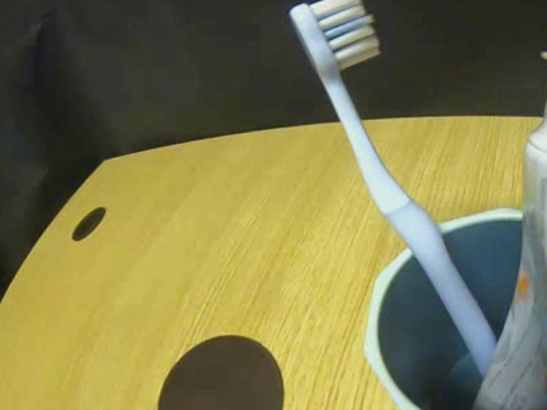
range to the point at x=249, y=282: 27.4 cm
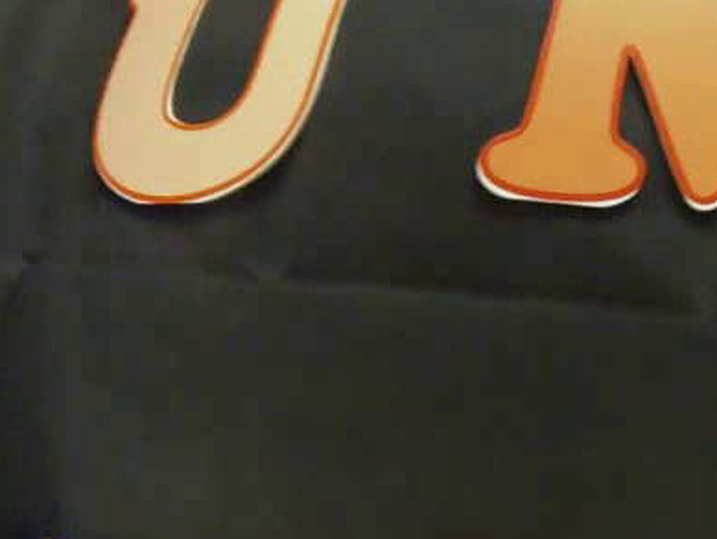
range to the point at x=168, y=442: 51.4 cm
